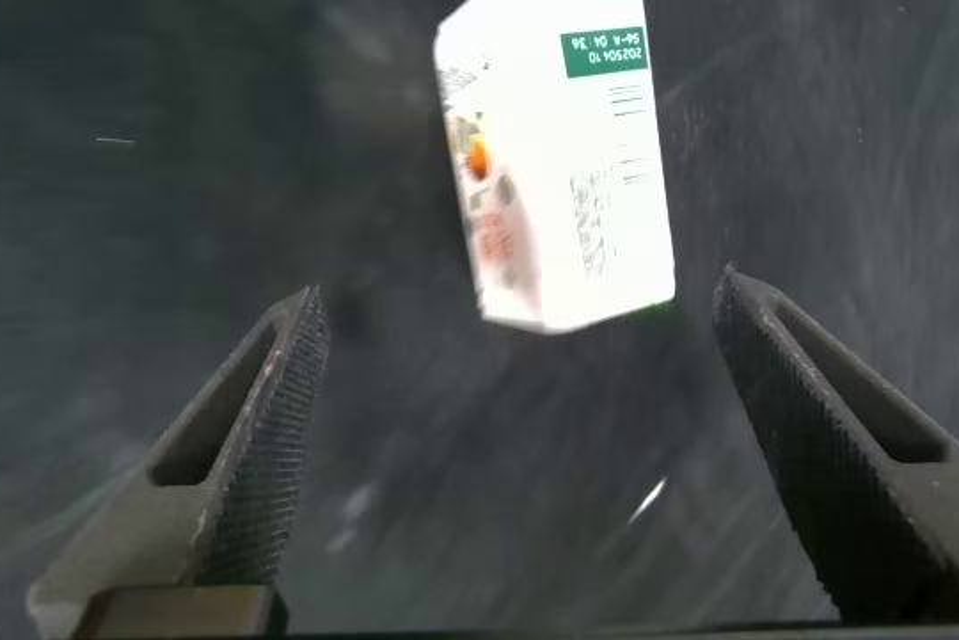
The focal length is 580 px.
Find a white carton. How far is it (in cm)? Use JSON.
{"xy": [542, 61], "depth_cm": 12.8}
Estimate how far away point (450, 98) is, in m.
0.154
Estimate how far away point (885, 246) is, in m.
0.254
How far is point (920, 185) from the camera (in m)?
0.259
